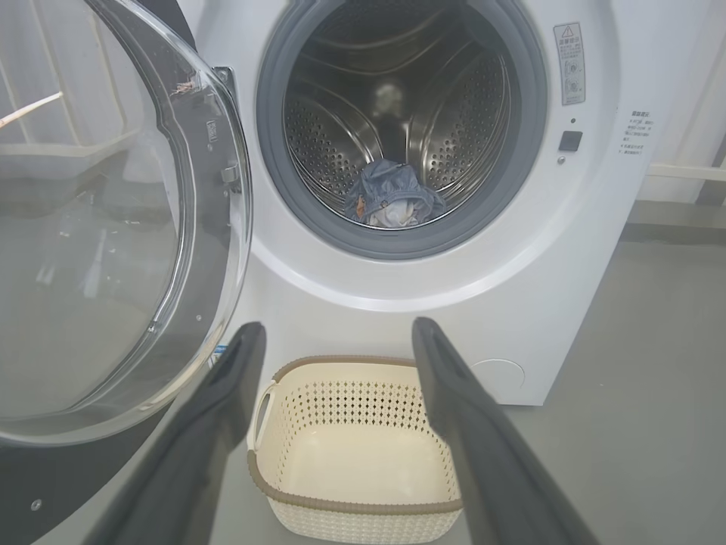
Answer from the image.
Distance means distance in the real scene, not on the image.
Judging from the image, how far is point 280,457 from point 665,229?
139.5 centimeters
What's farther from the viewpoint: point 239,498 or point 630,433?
Point 630,433
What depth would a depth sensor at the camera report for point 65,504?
25.0 centimeters
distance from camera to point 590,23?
34.5 centimeters
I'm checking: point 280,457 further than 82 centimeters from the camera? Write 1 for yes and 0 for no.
0
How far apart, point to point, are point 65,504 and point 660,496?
69.3 centimeters
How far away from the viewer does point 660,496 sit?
50.8 centimeters
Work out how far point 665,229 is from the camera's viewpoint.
123.1 centimeters
